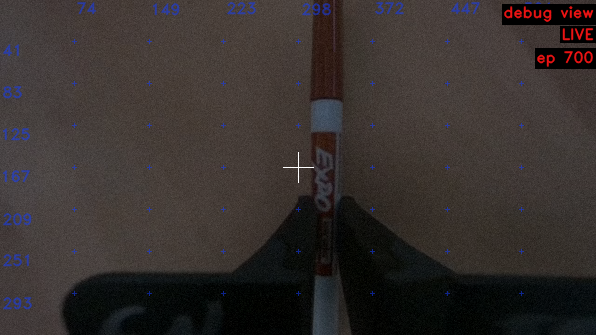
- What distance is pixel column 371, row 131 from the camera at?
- 11.3 centimetres
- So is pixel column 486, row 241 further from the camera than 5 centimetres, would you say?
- yes
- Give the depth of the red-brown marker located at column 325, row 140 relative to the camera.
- 9.6 centimetres
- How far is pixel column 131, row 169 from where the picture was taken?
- 13.9 centimetres
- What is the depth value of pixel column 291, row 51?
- 12.3 centimetres
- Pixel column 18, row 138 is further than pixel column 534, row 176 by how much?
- 5.8 centimetres
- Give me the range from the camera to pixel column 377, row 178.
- 11.2 centimetres
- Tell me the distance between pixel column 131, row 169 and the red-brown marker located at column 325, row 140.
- 9.6 centimetres
